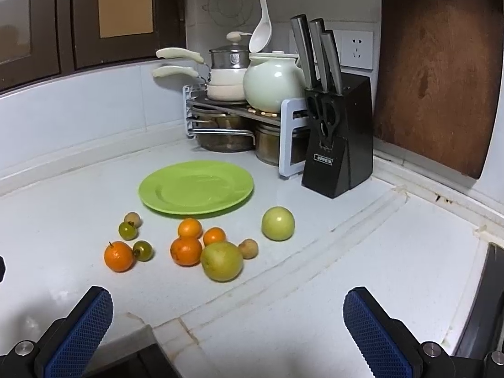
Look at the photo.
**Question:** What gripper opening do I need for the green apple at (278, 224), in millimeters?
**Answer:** 48mm

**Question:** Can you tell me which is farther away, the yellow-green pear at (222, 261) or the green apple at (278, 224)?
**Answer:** the green apple

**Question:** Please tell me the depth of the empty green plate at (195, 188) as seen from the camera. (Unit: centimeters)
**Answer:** 55.5cm

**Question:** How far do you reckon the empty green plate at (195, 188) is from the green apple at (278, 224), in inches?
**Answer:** 8.6in

